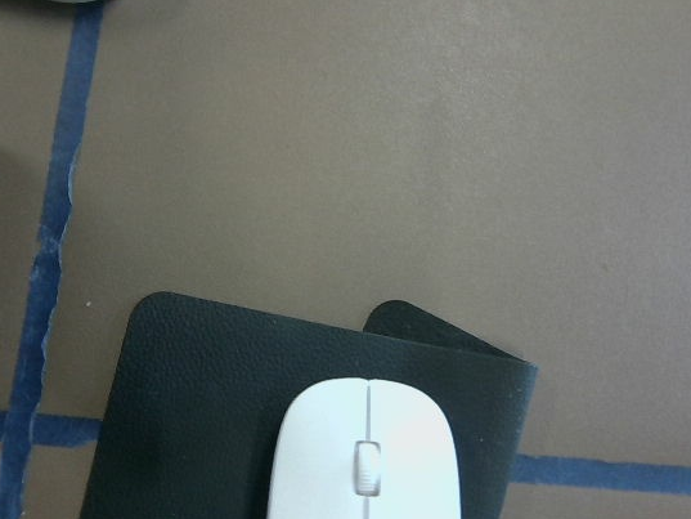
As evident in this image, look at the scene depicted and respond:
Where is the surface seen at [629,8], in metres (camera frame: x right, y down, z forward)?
(0.117, -0.104, 0.249)

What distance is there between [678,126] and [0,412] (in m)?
0.271

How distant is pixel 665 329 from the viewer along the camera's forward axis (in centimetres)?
22.5

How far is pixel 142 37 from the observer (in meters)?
0.222

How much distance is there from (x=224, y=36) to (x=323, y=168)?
63 mm

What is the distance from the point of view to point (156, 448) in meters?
0.194

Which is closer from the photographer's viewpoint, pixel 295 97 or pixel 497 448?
pixel 497 448

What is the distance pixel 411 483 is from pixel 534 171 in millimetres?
125

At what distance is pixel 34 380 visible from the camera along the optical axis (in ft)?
0.642

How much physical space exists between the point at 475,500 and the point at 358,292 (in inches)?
3.14

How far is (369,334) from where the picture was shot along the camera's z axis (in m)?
0.209

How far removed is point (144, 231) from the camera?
20.9cm

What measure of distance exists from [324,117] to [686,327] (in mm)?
156

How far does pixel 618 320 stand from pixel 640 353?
14 mm

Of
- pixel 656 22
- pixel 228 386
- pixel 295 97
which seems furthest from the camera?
pixel 656 22

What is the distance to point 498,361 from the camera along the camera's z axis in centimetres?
20.9

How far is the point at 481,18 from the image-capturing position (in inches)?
9.45

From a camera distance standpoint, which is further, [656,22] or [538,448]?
[656,22]

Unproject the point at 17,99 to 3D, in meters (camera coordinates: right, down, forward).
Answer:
(-0.118, -0.057, 0.212)

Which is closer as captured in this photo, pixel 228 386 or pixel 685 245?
pixel 228 386

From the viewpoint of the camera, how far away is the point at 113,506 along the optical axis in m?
0.190

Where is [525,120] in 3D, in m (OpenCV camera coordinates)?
(0.070, -0.054, 0.234)

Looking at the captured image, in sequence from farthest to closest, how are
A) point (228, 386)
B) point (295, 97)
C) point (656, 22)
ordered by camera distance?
point (656, 22) > point (295, 97) > point (228, 386)
